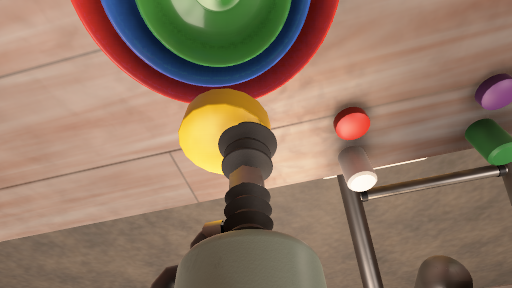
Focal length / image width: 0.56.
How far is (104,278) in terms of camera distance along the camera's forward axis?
7.035 feet

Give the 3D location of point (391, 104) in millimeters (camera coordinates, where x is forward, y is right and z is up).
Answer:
(339, 157, 46)

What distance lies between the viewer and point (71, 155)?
1.200ft

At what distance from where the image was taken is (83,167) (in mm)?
380

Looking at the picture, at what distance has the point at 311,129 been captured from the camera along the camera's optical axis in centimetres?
35.7

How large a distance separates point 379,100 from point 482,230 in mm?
2230

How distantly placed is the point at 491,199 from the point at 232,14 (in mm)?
2123

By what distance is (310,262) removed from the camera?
7.0 cm

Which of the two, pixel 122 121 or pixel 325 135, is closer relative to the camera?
pixel 122 121

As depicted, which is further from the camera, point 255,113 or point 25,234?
point 25,234

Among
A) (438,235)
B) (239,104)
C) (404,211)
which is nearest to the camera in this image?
(239,104)

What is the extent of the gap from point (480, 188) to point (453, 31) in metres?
1.809

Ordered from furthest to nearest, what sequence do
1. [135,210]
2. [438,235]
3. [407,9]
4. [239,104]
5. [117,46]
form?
[438,235] → [135,210] → [407,9] → [117,46] → [239,104]

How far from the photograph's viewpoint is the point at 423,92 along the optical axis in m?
0.331

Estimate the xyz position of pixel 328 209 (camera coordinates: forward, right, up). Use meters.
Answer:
(1.741, 0.430, -0.388)

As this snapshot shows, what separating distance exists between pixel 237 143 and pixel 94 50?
24.3cm

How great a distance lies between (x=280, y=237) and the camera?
0.070m

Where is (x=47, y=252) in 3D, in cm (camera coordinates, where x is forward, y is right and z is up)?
(189.1, -134.3, -69.9)

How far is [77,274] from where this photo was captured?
208.9 centimetres

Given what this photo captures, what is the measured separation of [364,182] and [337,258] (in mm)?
1988

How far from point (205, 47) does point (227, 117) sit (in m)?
0.149

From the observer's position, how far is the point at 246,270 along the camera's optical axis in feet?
0.204
